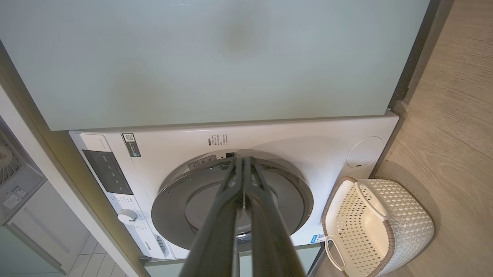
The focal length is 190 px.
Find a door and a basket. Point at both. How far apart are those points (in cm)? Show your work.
Door: pixel (173, 207), depth: about 50.3 cm
Basket: pixel (404, 227), depth: about 39.1 cm
Difference in the image plane: about 53.5 cm
Depth difference = 50.3 - 39.1 = 11.2 cm
Total distance = sqrt(difference in the image plane^2 + depth difference^2) = sqrt(53.5^2 + 11.2^2) = 54.7 cm
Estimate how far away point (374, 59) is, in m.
0.390
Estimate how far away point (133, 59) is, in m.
0.332
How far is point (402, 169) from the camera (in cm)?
50.8
